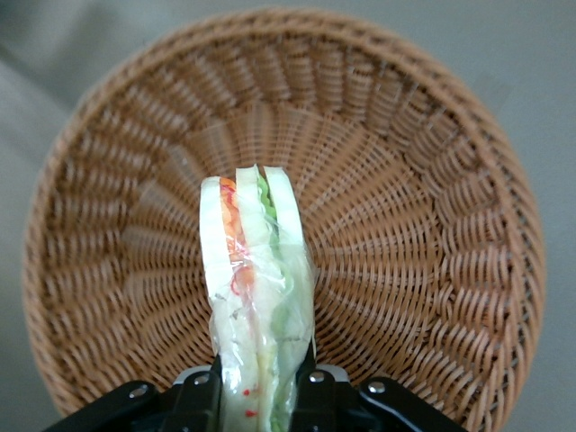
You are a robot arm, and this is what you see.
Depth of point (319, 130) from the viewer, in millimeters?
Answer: 232 mm
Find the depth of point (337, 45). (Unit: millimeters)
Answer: 193 mm
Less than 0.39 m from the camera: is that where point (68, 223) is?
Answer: yes
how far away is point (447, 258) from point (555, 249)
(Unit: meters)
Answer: 0.077 m
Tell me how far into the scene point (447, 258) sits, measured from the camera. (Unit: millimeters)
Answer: 216 mm
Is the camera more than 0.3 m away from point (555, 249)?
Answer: no
